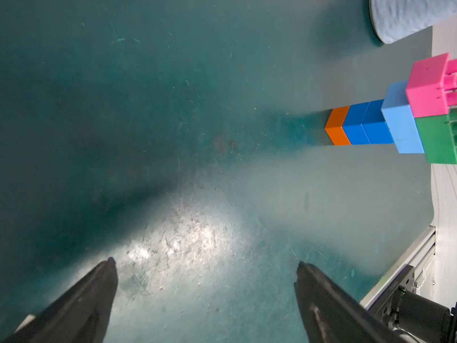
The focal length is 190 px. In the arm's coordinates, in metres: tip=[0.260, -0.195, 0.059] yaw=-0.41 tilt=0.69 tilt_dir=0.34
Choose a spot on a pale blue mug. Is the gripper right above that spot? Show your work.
Pale blue mug: at (410, 18)
Spot straight below the gripper: (171, 241)
Error right in the picture ~ 0.308 m
Error up in the picture ~ 0.228 m
Picture right, in the arm's axes = (cos(yaw), sin(yaw)) = (cos(-0.41), sin(-0.41)) = (0.917, -0.399)
Picture up, in the arm's axes = (-sin(yaw), cos(yaw)) = (0.399, 0.917)
Move = error right * picture right + error up * picture up = 0.308 * (0.917, -0.399) + 0.228 * (0.399, 0.917) = (0.373, 0.086) m
New position = tip + move = (0.260, -0.195) + (0.373, 0.086) = (0.633, -0.109) m
Length of the move = sqrt(0.373**2 + 0.086**2) = 0.383 m
Lined up (within 0.02 m)? 0.383 >= 0.02, so no
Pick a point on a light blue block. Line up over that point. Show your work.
Light blue block: at (398, 121)
Spot straight below the gripper: (171, 241)
Error right in the picture ~ 0.191 m
Error up in the picture ~ 0.086 m
Picture right, in the arm's axes = (cos(yaw), sin(yaw)) = (cos(-0.41), sin(-0.41)) = (0.917, -0.399)
Picture up, in the arm's axes = (-sin(yaw), cos(yaw)) = (0.399, 0.917)
Move = error right * picture right + error up * picture up = 0.191 * (0.917, -0.399) + 0.086 * (0.399, 0.917) = (0.209, 0.003) m
New position = tip + move = (0.260, -0.195) + (0.209, 0.003) = (0.469, -0.192) m
Length of the move = sqrt(0.209**2 + 0.003**2) = 0.209 m
Lined up already (within 0.02 m)? 0.209 >= 0.02, so no
